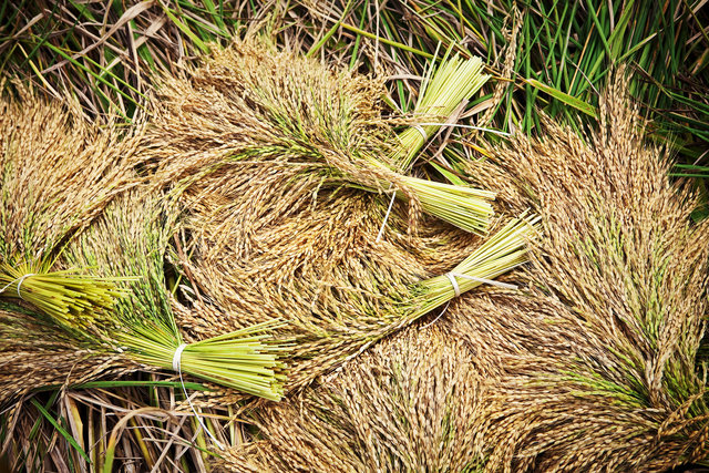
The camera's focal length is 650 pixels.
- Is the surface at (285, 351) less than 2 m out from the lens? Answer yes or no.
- Yes.
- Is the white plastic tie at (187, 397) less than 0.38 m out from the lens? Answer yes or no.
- No.
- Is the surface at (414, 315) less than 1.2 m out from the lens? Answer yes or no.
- Yes.
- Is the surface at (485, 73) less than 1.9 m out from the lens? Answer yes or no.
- Yes.
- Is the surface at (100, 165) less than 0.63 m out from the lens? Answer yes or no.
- No.
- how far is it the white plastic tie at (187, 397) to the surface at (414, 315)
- Around 33.9 cm.
